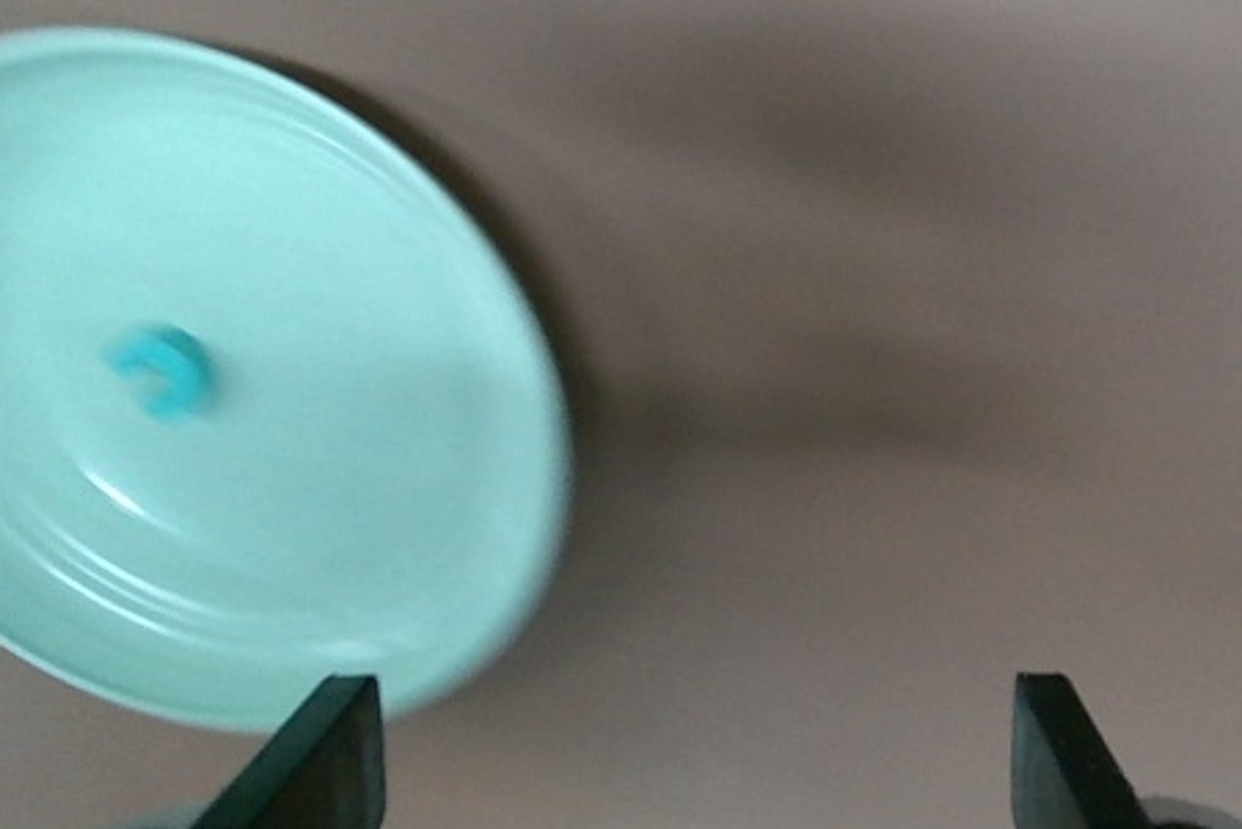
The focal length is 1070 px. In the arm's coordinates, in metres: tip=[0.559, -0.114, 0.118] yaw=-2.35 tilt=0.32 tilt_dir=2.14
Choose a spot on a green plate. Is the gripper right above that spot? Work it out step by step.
Green plate: at (48, 557)
Spot straight below the gripper: (760, 347)
Offset right in the picture ≈ -0.205 m
Offset up in the picture ≈ -0.062 m
Picture right, in the arm's axes = (cos(yaw), sin(yaw)) = (cos(-2.35), sin(-2.35)) = (-0.703, -0.711)
Picture up, in the arm's axes = (-sin(yaw), cos(yaw)) = (0.711, -0.703)
Move = offset right × picture right + offset up × picture up = -0.205 × (-0.703, -0.711) + (-0.062) × (0.711, -0.703) = (0.100, 0.189) m
Target = tip + move = (0.559, -0.114) + (0.100, 0.189) = (0.659, 0.075) m
Length of the move = √(0.100² + 0.189²) = 0.214 m
Lined up (within 0.02 m)? 0.214 ≥ 0.02, so no
